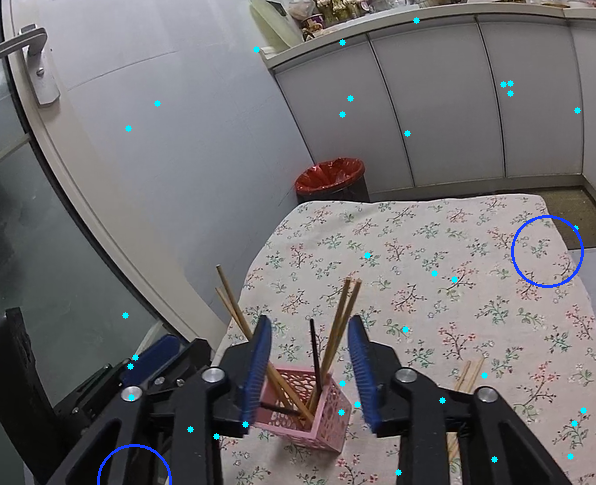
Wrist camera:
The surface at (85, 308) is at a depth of 29.1 centimeters.
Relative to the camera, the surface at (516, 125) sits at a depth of 68.8 centimeters.
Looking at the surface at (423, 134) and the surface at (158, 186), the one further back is the surface at (423, 134).
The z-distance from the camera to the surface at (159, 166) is 53.6 centimeters.
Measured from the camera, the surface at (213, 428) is 5.9 centimeters away.
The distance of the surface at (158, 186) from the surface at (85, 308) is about 32.1 centimeters.
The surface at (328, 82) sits 88.7 centimeters from the camera.
